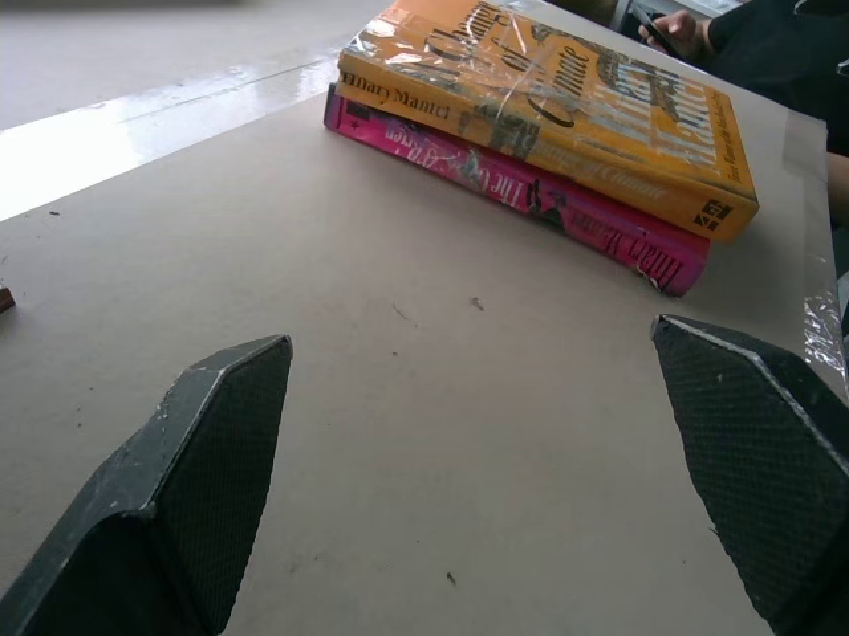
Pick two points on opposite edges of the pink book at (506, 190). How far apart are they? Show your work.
Physical size ≈ 21.2 cm
Endpoints: (324, 114), (701, 272)
Size in the image = sqrt((701 - 324)^2 + (272 - 114)^2) = 409 px
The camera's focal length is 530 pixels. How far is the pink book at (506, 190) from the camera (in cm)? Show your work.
Distance from the camera = focal length * physical size / size in the image = 530 * 21.2 / 409 = 27.5 cm
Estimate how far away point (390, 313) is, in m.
0.199
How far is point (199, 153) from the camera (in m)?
0.241
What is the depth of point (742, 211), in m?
0.251
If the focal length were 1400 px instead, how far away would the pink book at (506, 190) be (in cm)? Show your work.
Distance from the camera = focal length * physical size / size in the image = 1400 * 21.2 / 409 = 72.6 cm
